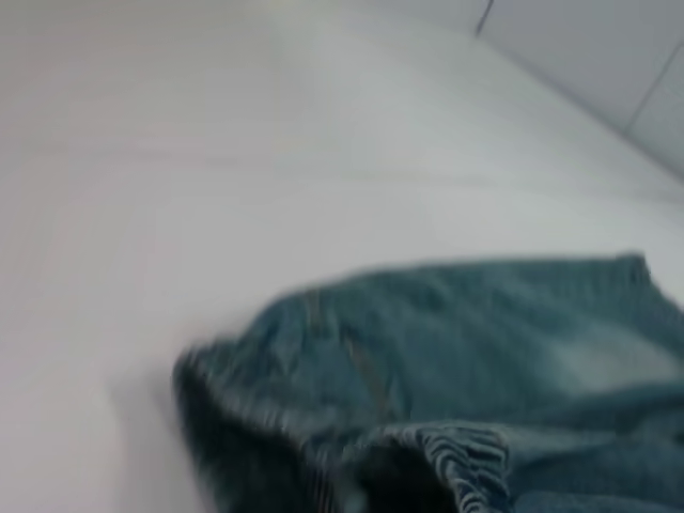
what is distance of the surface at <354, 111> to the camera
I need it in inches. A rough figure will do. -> The depth is 29in.
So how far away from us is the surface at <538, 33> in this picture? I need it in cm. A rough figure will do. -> It's about 122cm away.
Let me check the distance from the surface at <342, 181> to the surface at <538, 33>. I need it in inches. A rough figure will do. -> I get 32in.
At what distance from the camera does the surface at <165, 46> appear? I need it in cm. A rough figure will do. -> Estimated at 69cm.
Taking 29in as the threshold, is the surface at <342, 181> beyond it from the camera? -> no
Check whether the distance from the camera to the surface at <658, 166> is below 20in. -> no
